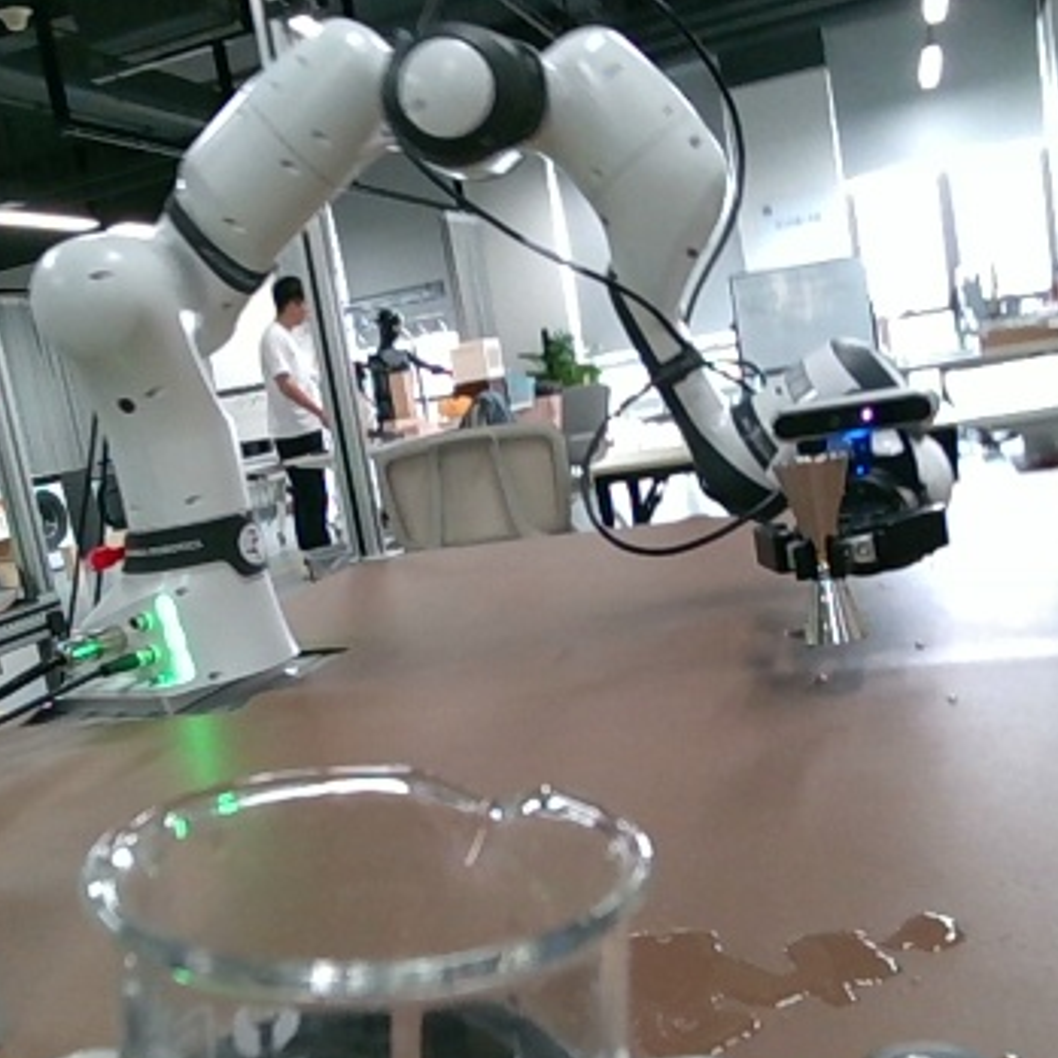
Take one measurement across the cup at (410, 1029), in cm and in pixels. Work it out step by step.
True size ~ 4.8 cm
Opposite edges: (123, 1029), (627, 1029)
Size in the image = 627 - 123 = 504 px
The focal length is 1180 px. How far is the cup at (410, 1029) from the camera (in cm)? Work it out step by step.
Distance from the camera = focal length * true size / size in the image = 1180 * 4.8 / 504 = 11.2 cm
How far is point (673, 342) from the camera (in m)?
0.90
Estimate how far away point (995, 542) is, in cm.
111.4
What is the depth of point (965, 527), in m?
1.21
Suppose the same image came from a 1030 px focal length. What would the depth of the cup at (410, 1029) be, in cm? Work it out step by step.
Distance from the camera = focal length * true size / size in the image = 1030 * 4.8 / 504 = 9.8 cm
